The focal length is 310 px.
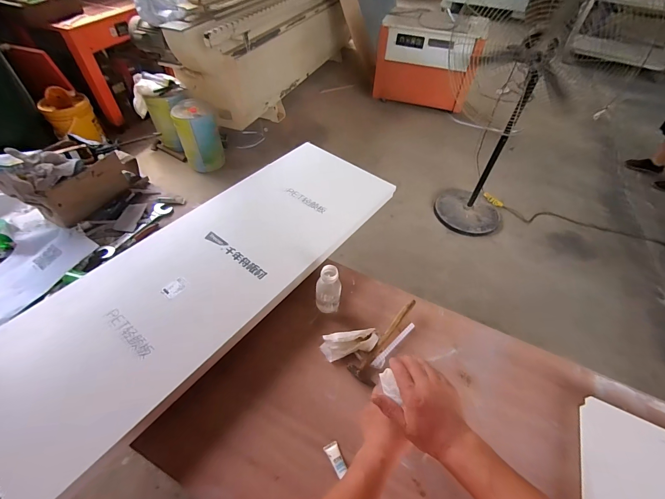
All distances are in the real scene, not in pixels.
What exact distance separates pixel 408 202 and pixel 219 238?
159.7cm

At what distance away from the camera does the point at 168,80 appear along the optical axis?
2.155 metres

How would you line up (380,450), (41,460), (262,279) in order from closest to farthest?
(380,450)
(262,279)
(41,460)

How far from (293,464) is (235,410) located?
155 mm

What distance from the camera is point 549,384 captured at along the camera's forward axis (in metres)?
0.719

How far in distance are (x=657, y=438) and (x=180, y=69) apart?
2.714 m

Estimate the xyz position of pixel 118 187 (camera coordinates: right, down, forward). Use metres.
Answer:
(-0.706, -0.202, 1.026)

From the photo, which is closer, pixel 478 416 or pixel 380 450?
pixel 380 450

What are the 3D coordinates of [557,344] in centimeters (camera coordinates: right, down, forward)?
(118.3, 49.6, 163.7)

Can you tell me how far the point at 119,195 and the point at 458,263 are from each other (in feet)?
6.098

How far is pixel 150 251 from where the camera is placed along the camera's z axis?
80.8cm

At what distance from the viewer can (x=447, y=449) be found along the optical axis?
0.429 metres

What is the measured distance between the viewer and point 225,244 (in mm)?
826

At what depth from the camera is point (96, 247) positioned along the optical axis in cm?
90.9

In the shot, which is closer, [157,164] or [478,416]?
[478,416]

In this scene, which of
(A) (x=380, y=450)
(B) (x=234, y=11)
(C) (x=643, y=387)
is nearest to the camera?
(A) (x=380, y=450)

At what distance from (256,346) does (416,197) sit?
1776mm

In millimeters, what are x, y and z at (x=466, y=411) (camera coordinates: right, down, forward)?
(288, 349, 673)

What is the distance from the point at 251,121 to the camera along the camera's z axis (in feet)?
8.614

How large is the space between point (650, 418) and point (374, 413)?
2.161ft

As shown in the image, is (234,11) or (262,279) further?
(234,11)

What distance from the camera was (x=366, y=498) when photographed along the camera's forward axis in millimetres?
406

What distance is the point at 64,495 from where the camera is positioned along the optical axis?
1.651 feet
